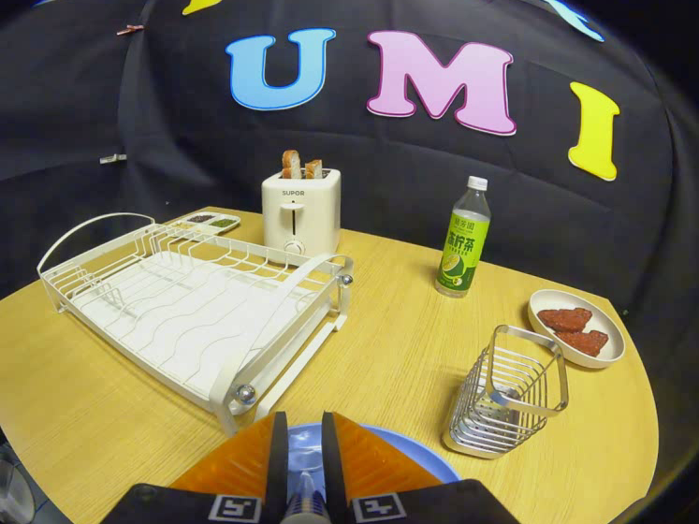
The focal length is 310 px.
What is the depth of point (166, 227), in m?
0.494
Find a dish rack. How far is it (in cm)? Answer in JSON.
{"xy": [206, 302], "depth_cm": 41.0}
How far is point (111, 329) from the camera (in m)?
0.353
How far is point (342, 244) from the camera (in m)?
0.637
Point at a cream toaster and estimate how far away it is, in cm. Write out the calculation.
Location: (301, 202)
Endpoints: (263, 211), (340, 211)
Size in the image = 340 - 263 = 77 px
True size ≈ 12.3 cm
Depth = focal length × true size / size in the image = 310 × 12.3 / 77 = 49.5 cm
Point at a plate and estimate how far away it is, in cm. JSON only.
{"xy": [546, 298], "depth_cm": 42.2}
